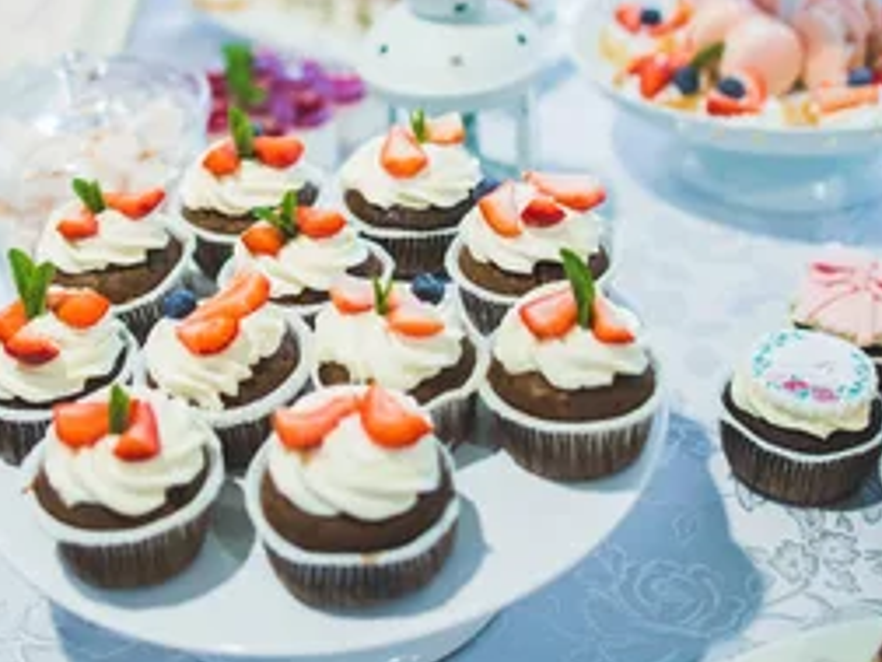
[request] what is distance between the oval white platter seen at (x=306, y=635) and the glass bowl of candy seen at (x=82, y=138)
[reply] Around 0.423 m.
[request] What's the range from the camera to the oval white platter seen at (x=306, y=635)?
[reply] Estimated at 0.770 m.
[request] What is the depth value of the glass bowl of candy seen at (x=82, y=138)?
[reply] 1.130 m.
